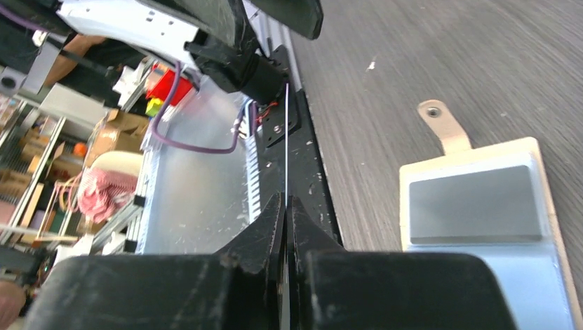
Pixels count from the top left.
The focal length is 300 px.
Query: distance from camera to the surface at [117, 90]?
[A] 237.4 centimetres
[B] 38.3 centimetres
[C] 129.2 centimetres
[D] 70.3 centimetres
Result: C
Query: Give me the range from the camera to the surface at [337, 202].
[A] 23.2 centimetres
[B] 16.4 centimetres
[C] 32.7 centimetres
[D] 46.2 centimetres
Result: C
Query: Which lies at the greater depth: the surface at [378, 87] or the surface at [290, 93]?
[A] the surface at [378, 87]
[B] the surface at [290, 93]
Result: B
